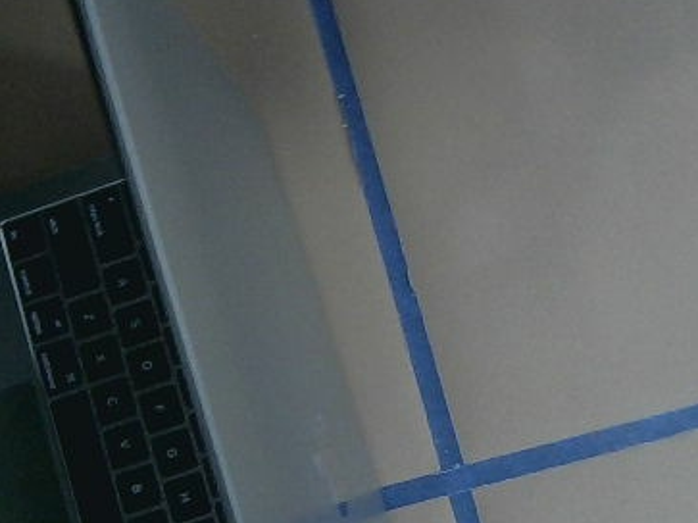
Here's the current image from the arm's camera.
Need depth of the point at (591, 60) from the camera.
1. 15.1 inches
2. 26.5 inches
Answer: 1
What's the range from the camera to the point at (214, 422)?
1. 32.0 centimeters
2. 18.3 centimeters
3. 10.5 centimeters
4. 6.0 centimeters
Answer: 2
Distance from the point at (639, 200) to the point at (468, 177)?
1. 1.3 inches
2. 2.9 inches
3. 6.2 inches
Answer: 2
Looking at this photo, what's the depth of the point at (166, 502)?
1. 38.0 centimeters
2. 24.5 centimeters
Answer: 1
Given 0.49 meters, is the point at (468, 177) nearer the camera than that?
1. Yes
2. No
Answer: 1
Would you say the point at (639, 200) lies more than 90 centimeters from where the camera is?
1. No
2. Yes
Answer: 1
